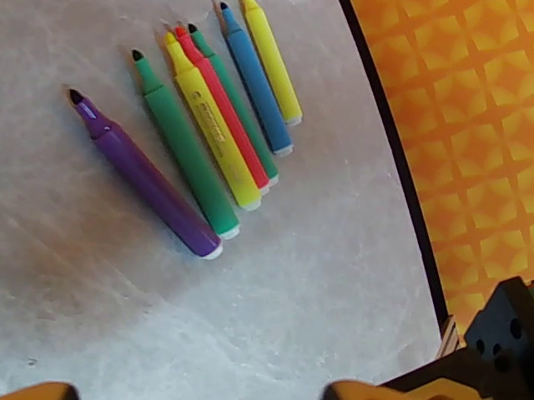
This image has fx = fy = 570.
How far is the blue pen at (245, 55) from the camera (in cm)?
42.4
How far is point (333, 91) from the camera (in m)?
0.552
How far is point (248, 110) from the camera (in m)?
0.409
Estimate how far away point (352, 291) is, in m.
0.460
